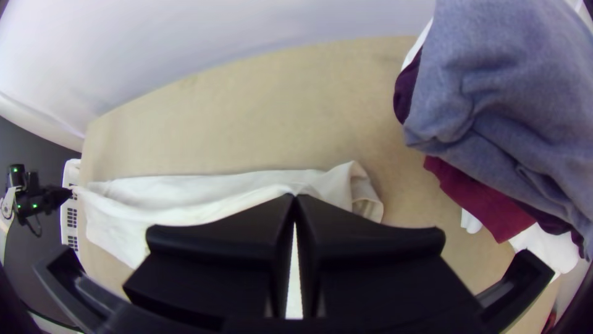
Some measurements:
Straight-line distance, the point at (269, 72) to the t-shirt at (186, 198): 205 millimeters.
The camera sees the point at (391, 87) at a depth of 219 millimeters.
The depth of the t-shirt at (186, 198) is 252 millimeters.
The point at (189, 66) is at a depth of 371 millimeters.
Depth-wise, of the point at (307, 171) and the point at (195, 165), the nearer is the point at (307, 171).
